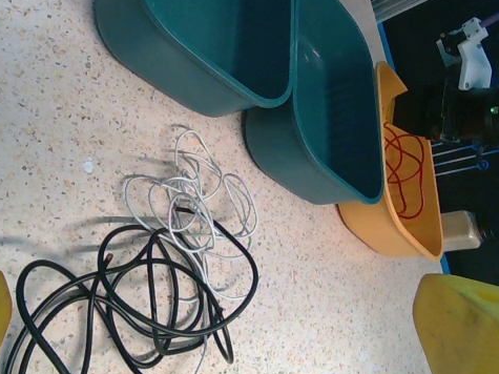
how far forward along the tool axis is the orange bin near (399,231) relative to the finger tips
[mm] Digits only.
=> 273
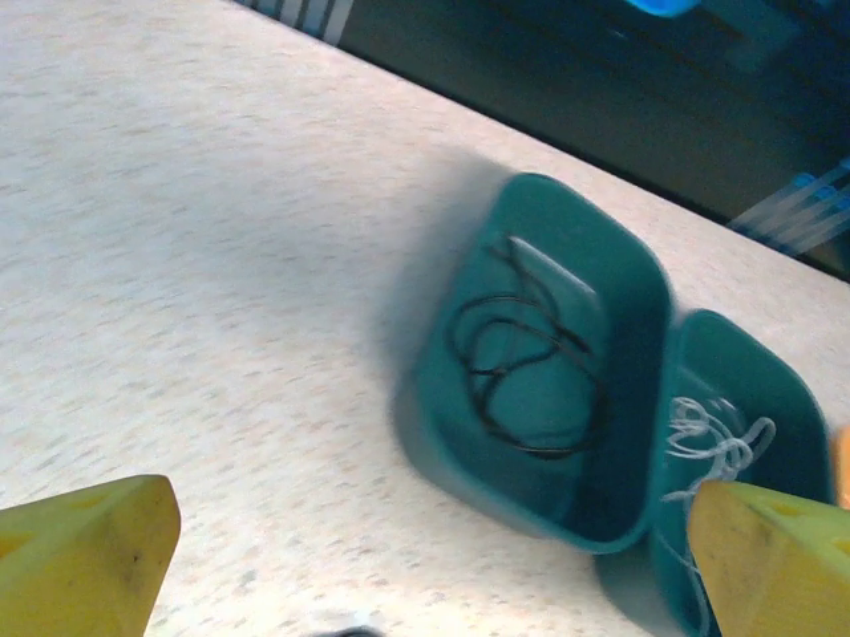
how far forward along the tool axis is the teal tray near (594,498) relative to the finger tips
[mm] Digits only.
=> 180
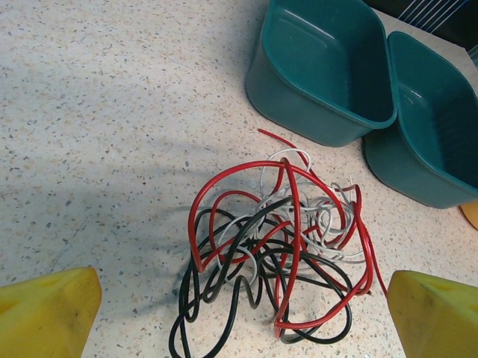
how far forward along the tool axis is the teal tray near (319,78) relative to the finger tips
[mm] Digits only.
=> 340
